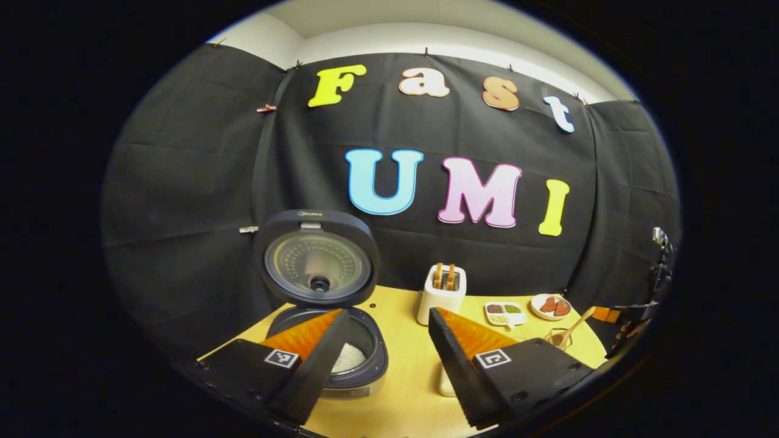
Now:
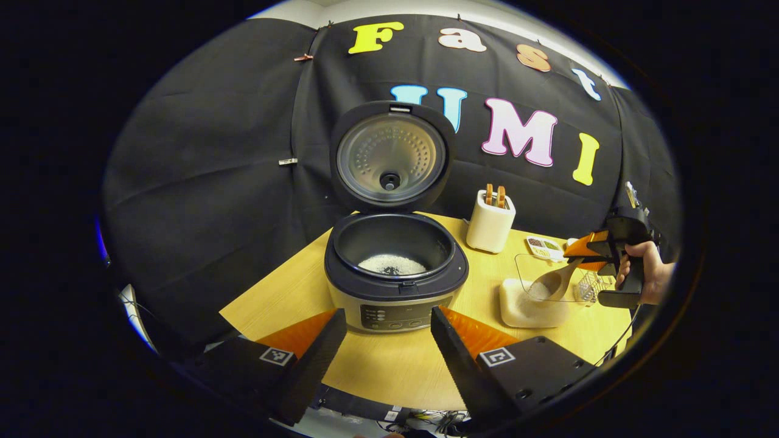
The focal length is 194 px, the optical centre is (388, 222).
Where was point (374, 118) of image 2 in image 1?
[289, 234]
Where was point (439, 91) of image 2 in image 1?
[394, 155]
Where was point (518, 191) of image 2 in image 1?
[478, 257]
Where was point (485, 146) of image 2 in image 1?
[442, 215]
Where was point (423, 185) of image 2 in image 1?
[354, 286]
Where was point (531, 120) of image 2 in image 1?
[492, 178]
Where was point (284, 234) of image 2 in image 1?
[249, 297]
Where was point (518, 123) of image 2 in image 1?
[477, 184]
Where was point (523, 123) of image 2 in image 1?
[483, 182]
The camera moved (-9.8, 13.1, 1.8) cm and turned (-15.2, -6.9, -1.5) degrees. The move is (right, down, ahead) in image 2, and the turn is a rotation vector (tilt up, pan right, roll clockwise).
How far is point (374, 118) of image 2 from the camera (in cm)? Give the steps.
In image 1: (289, 234)
Lens distortion: too large to triangulate
Depth ≈ 27.1 cm
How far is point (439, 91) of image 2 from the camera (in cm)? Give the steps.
In image 1: (394, 155)
Lens distortion: too large to triangulate
Depth ≈ 62.1 cm
